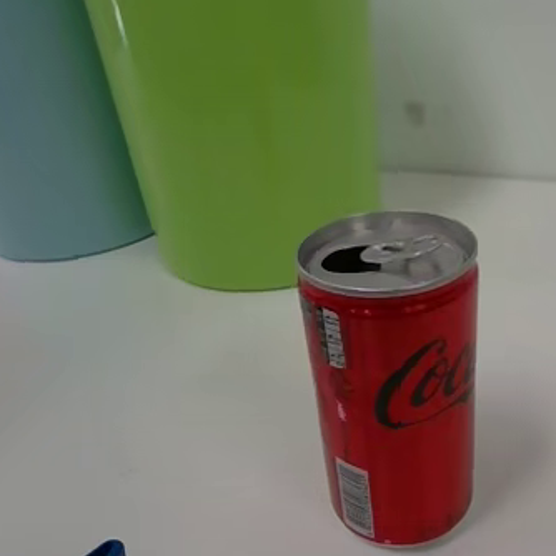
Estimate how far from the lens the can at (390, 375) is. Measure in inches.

7.0 inches

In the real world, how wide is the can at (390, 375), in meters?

0.049 meters

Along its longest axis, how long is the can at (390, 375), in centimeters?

10.9 centimeters

